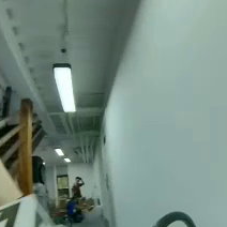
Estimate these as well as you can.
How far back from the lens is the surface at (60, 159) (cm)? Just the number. 452.7
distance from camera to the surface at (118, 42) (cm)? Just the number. 180.1
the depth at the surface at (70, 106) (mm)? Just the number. 2704
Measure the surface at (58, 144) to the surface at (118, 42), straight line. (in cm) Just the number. 335.7
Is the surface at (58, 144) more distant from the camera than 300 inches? no
